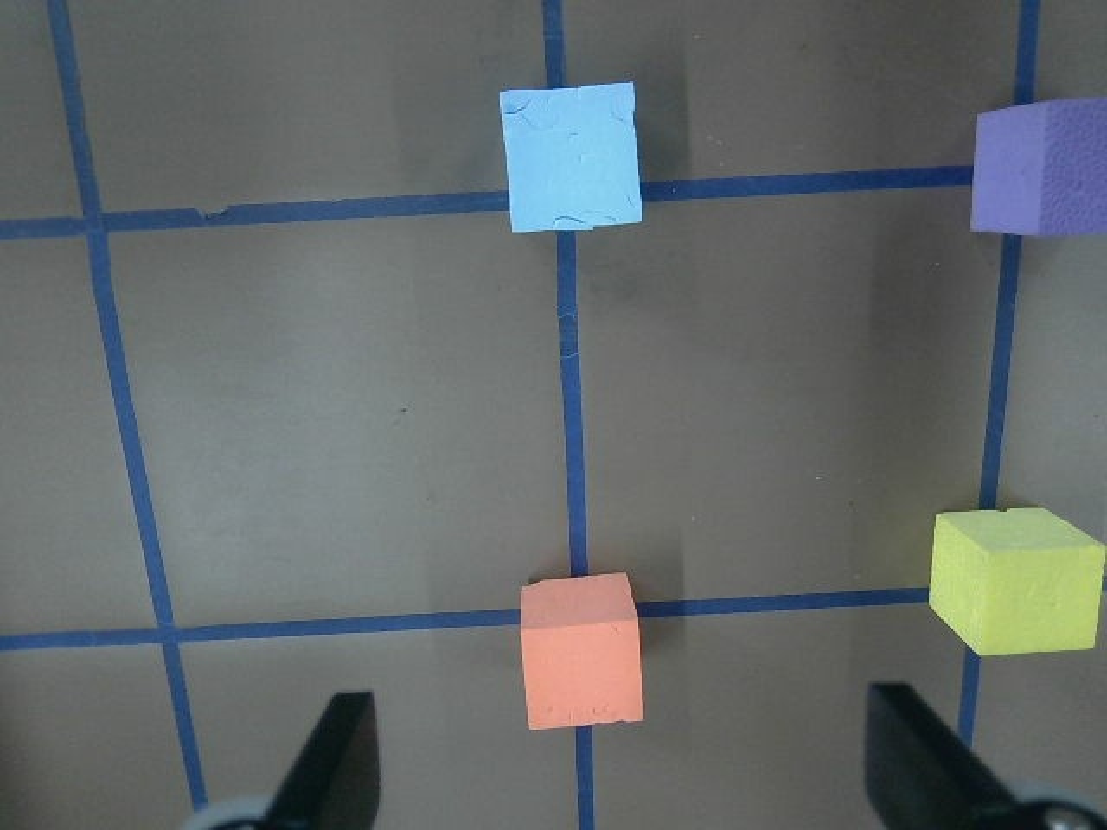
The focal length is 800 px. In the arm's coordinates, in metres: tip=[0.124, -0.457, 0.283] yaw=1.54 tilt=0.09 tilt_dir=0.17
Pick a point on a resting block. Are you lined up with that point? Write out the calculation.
Resting block: at (1016, 578)
Going straight down, the gripper lands at: (572, 420)
Offset right in the image ≈ 0.223 m
Offset up in the image ≈ -0.076 m
Image right, in the arm's axes = (cos(yaw), sin(yaw)) = (cos(1.54), sin(1.54)) = (0.031, 1.000)
Image up, in the arm's axes = (-sin(yaw), cos(yaw)) = (-1.000, 0.031)
Move = offset right × image right + offset up × image up = 0.223 × (0.031, 1.000) + (-0.076) × (-1.000, 0.031) = (0.083, 0.221) m
Target = tip + move = (0.124, -0.457) + (0.083, 0.221) = (0.207, -0.236) m
Length of the move = √(0.083² + 0.221²) = 0.236 m
Lined up (within 0.02 m)? 0.236 ≥ 0.02, so no
